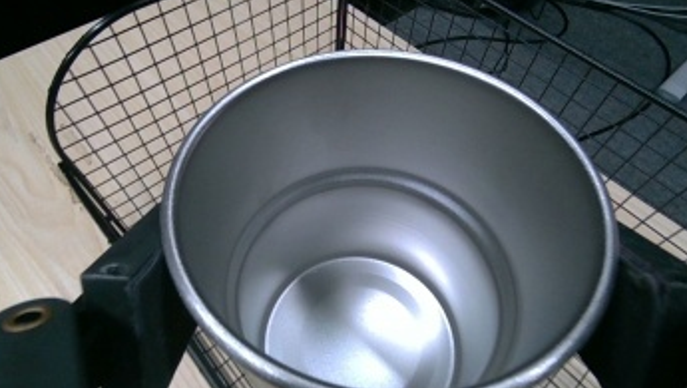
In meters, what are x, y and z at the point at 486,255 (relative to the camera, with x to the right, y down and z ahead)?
(0.032, 0.014, 0.100)

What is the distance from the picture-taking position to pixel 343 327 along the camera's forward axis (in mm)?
109

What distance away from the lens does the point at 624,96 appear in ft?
4.34

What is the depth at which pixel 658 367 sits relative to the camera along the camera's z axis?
0.207ft

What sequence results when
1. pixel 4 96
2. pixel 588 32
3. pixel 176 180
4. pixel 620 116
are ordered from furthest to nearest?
pixel 588 32 > pixel 620 116 > pixel 4 96 > pixel 176 180

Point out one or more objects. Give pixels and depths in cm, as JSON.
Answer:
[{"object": "shiny metal cup", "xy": [385, 243], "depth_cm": 11.7}]

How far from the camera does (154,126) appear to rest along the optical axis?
370 mm

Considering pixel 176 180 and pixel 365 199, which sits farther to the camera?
pixel 365 199

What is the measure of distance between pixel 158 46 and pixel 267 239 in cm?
39.7

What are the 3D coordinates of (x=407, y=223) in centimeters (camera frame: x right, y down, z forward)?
(1.6, 0.8, 11.2)

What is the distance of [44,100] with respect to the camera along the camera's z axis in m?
0.38

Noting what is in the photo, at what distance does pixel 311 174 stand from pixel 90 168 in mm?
311

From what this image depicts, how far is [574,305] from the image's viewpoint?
0.226ft

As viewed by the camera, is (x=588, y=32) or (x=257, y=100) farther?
(x=588, y=32)

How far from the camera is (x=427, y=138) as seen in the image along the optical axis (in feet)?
0.32

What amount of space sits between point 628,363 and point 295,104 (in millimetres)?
72

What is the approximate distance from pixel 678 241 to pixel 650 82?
4.442 feet

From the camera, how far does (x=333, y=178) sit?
106 millimetres
